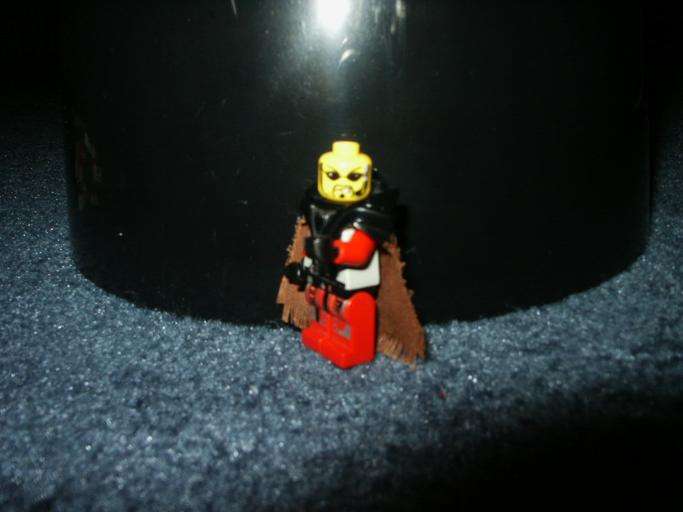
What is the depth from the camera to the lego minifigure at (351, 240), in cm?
13.6
